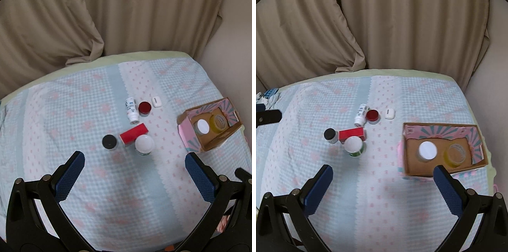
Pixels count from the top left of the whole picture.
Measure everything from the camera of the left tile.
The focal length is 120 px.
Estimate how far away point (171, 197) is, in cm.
35.9
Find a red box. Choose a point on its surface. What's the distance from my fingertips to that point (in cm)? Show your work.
Where the fingertips would meet: at (134, 150), depth ≈ 13.1 cm
Red box: at (133, 133), depth ≈ 44.7 cm
Ahead = object depth - fingertip depth = 44.7 - 13.1 = 31.6 cm
Right of the fingertips ≈ -0.5 cm
Down from the fingertips ≈ 2.0 cm
Straight-line distance = √(ahead² + right² + down²) = √(31.6² + (-0.5)² + 2.0²) = 31.7 cm
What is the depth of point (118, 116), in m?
0.49
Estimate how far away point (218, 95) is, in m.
0.61
